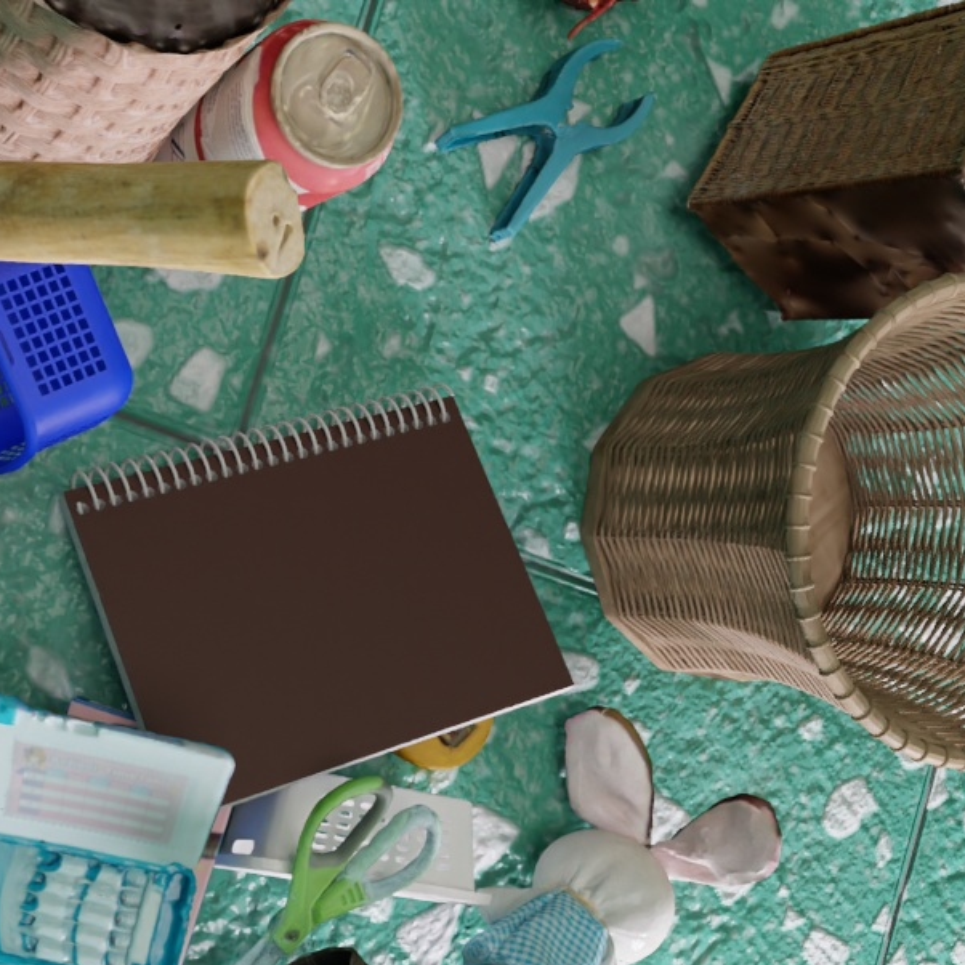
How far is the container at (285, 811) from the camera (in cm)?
72.5
